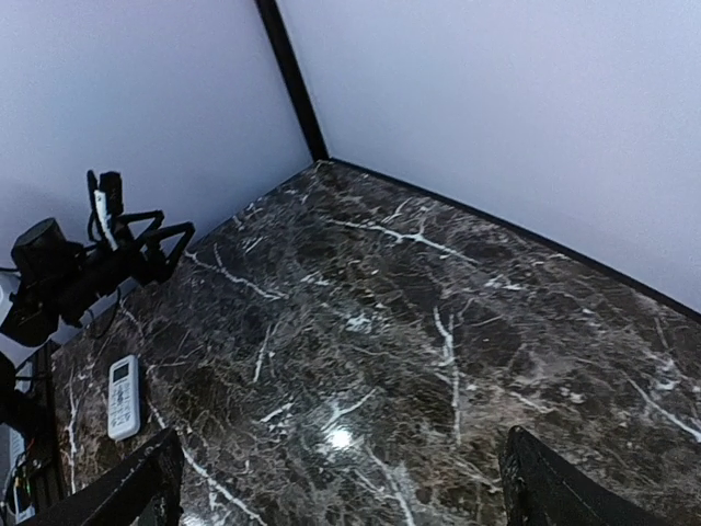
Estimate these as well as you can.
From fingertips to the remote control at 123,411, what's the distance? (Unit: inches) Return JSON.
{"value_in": 17.4}
